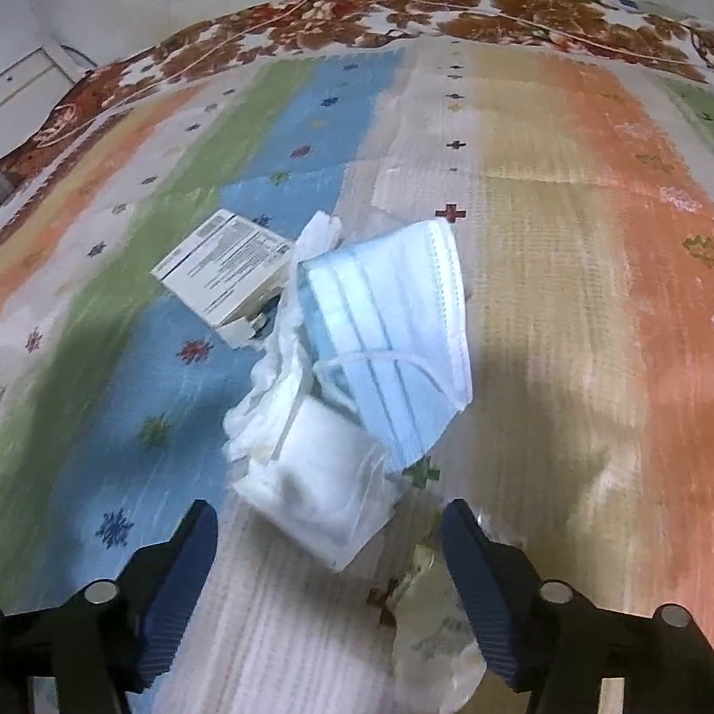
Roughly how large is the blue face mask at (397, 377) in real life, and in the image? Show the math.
Real size ≈ 8.9 cm
Edge pixels: (372, 240), (414, 463)
Apparent size = sqrt((414 - 372)^2 + (463 - 240)^2) = 227 px
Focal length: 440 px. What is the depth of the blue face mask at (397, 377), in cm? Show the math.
Depth = focal length * real size / apparent size = 440 * 8.9 / 227 = 17.3 cm
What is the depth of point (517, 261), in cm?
22.9
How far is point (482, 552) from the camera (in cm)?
8.3
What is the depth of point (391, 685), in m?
0.14
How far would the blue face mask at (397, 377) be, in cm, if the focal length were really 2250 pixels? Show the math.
Depth = focal length * real size / apparent size = 2250 * 8.9 / 227 = 88.2 cm
